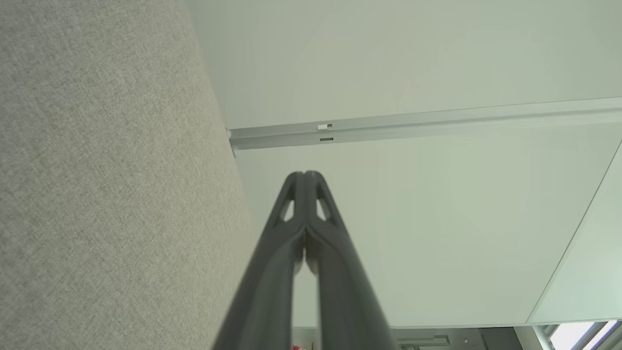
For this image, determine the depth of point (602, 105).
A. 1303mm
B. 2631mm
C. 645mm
C
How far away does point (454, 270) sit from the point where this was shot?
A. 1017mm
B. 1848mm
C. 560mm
A
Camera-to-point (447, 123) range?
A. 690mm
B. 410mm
A
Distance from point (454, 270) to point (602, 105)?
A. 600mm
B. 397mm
A
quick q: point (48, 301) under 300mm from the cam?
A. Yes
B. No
A
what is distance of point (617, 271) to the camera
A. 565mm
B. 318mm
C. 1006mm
C
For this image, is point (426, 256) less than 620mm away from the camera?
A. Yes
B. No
B
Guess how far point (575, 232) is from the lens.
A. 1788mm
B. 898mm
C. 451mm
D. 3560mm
B
